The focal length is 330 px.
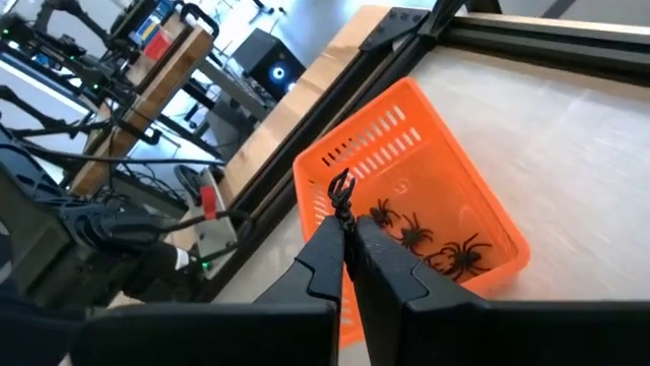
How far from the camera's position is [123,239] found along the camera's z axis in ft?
0.94

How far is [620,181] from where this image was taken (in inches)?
6.83

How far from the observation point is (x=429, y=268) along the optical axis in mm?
72

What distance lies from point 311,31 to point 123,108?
5.074ft

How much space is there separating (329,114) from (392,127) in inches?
4.97

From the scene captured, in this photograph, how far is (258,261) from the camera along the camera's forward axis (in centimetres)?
33.3

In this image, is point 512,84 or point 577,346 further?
point 512,84

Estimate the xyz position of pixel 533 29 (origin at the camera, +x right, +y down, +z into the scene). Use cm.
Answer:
(15.4, -11.1, 23.7)

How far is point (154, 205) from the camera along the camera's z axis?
1.37m

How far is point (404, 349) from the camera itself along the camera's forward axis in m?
0.06

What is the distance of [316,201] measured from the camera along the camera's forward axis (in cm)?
25.4

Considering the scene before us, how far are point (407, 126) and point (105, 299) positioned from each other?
301 millimetres

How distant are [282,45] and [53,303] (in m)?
1.75

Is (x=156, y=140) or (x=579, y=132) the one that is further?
(x=156, y=140)

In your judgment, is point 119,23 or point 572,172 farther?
point 119,23

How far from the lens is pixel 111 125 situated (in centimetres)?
123.3

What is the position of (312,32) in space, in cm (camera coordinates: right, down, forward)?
(-6.9, -107.4, 235.4)
